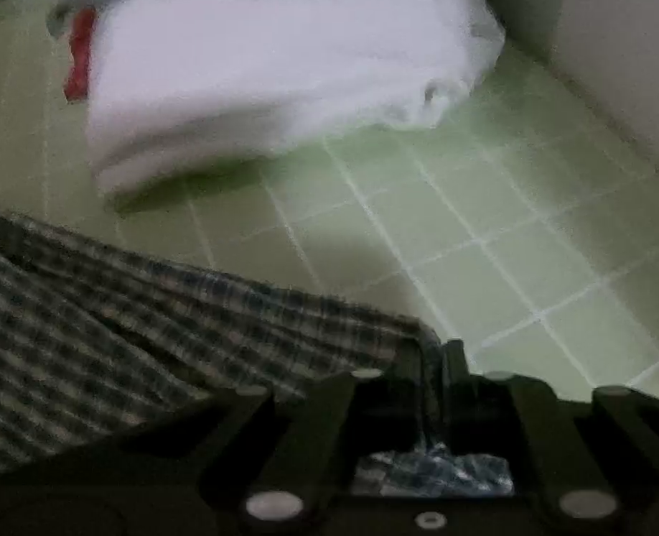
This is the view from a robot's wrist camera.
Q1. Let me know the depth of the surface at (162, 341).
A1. It's 198 mm away.

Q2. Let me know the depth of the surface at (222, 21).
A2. It's 237 mm away.

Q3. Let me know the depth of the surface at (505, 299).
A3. It's 214 mm away.

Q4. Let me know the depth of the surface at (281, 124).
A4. It's 244 mm away.

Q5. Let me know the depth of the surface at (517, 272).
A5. It's 222 mm away.

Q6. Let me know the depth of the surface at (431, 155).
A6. It's 270 mm away.

